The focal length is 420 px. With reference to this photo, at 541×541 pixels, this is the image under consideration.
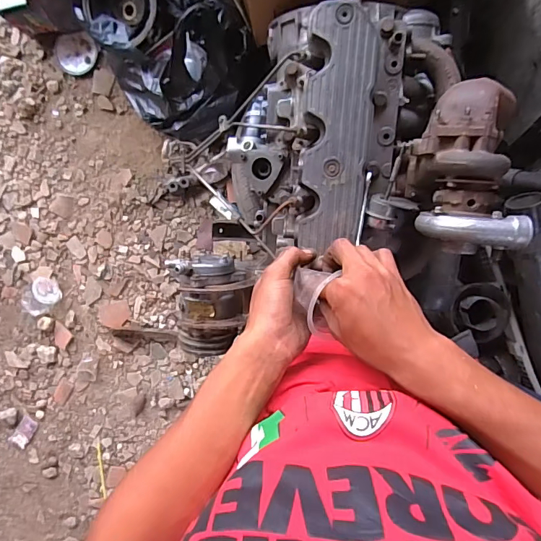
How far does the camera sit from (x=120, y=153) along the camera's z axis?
4.432 ft

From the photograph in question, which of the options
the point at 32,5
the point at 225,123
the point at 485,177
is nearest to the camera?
the point at 485,177

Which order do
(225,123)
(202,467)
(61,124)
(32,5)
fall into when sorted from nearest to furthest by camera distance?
(202,467)
(225,123)
(32,5)
(61,124)

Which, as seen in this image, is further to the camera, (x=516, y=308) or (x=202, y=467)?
(x=516, y=308)

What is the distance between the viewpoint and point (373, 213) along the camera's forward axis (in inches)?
28.06

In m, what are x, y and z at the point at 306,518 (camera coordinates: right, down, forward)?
(0.020, 0.143, 0.232)

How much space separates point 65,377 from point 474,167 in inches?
54.10

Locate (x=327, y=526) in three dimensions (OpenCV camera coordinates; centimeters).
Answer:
(3.2, 14.5, 22.8)

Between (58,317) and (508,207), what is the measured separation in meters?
1.349

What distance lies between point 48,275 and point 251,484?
53.19 inches

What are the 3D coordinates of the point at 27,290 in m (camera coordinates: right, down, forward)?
(-0.837, 0.070, 1.391)

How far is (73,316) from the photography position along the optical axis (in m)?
1.388

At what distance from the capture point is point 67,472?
4.635 ft

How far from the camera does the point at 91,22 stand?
1.139 meters

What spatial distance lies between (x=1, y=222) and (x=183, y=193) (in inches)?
24.82

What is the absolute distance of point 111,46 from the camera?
3.802 ft

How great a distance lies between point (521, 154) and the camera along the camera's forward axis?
41.59 inches

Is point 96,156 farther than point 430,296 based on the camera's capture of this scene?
Yes

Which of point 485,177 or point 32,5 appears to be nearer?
point 485,177

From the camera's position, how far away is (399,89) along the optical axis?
0.723 metres

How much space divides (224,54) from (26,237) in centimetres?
87.3

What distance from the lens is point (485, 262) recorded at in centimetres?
107.5

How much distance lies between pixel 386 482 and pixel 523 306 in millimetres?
920
